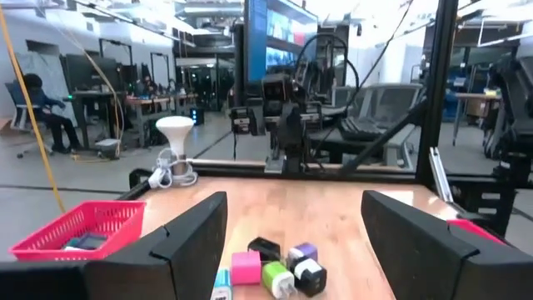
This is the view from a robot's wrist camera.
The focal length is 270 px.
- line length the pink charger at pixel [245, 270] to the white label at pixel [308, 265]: 8.5 cm
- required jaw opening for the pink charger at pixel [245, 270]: 4.0 cm
